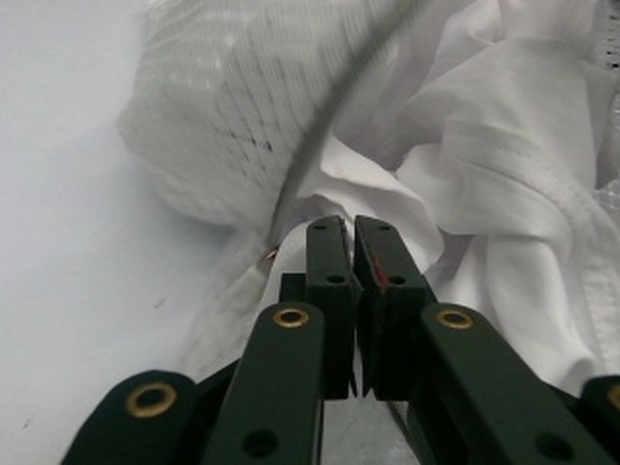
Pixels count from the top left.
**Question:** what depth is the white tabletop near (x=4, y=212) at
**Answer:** approx. 0.177 m

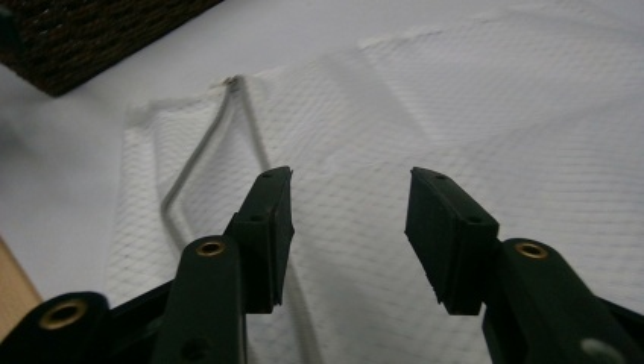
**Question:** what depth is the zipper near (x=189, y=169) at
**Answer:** approx. 0.207 m

